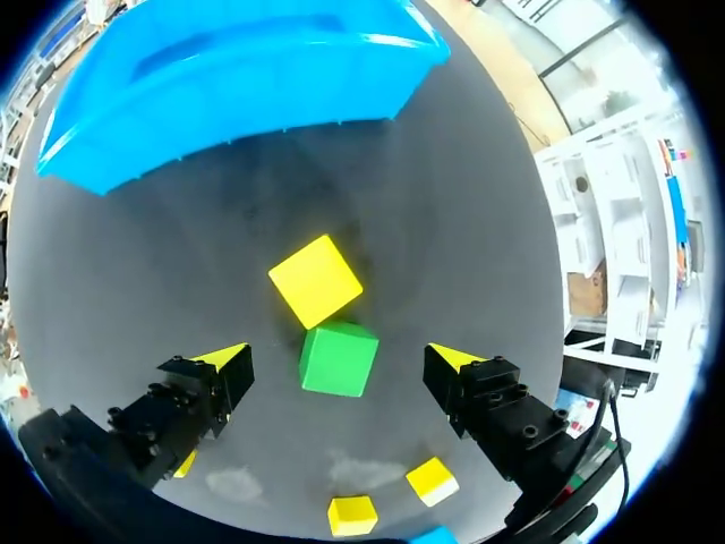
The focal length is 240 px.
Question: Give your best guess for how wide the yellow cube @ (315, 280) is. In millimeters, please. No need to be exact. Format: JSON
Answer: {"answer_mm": 29}

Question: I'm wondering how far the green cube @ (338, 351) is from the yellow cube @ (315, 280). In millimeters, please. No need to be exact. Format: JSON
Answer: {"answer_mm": 32}

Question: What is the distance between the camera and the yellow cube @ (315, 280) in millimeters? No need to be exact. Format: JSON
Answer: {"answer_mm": 97}

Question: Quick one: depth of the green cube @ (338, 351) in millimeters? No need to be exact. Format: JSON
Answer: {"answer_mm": 98}

